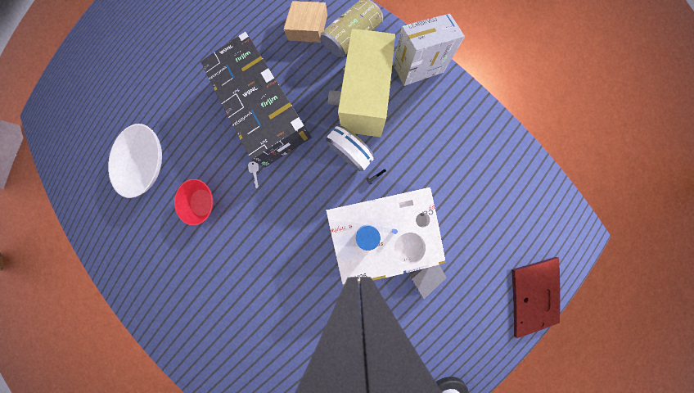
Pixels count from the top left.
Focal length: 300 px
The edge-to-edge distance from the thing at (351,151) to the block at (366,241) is 53 mm.
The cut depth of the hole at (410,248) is 19 mm.
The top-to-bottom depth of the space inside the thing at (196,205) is 33 mm.
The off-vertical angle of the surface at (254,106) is 90°.
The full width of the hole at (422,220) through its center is 24 mm.
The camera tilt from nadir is 4°.
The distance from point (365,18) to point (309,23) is 111 mm.
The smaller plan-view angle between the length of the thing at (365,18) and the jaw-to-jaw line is 47°.
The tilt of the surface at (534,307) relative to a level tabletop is 0°.
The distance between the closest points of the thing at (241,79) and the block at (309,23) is 66 mm.
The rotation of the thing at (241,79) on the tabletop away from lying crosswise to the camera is 58°.
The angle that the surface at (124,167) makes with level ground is 37°.
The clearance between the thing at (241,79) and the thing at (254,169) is 9 mm.
